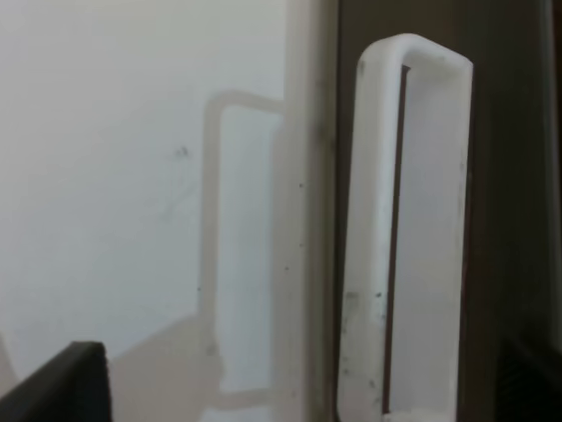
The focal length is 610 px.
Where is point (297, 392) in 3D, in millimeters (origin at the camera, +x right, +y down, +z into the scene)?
(6, 61, 206)

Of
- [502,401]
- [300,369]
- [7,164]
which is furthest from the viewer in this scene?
[300,369]

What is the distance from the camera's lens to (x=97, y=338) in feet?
0.548

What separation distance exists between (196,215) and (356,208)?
0.199 ft

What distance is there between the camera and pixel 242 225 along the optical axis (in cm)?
19.6

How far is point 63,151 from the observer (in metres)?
0.164

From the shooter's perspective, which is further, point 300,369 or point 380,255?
point 300,369

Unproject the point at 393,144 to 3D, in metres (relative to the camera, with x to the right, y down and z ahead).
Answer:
(0.027, -0.016, 0.144)

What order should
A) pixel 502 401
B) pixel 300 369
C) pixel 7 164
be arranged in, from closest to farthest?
pixel 502 401
pixel 7 164
pixel 300 369

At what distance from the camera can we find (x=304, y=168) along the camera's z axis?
21.3cm

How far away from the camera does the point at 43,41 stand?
162mm

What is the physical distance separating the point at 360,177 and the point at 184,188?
0.063m

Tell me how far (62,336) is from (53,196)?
37 mm

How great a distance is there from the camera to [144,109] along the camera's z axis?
17.7 centimetres

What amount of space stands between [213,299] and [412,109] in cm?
8.3

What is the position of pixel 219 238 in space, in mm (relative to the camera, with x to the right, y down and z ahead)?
(-19, 9, 191)

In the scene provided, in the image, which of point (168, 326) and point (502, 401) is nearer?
point (502, 401)

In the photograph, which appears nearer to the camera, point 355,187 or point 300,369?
point 355,187

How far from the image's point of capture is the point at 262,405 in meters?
0.198

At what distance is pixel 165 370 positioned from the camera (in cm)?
17.8

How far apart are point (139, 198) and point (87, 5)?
5.5 centimetres

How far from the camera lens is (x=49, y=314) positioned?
0.525ft

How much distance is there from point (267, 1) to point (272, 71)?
0.024 m
